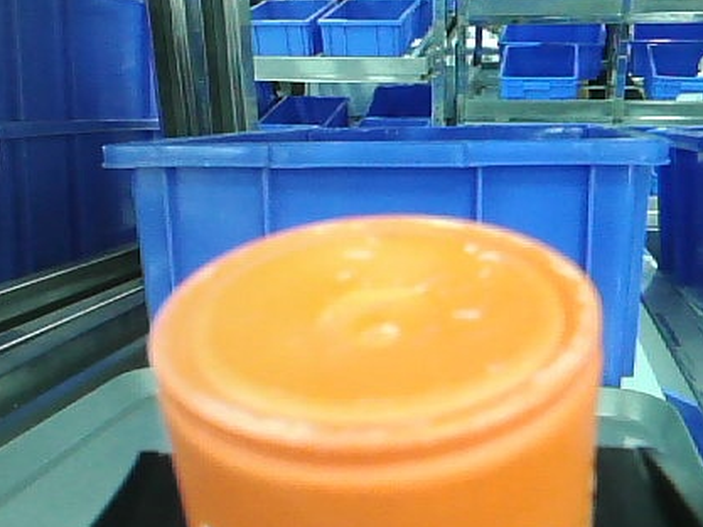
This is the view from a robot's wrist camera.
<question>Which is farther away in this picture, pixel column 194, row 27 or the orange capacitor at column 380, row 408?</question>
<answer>pixel column 194, row 27</answer>
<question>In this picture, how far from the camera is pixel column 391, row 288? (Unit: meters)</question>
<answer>0.089 m</answer>
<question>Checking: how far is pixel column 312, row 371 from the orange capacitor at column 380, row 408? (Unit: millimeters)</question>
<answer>9 mm</answer>
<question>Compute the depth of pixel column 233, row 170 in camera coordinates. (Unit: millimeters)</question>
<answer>540 mm</answer>
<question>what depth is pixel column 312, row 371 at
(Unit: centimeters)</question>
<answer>7.7 cm</answer>
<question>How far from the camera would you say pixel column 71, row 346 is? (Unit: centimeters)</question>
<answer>63.9 cm</answer>
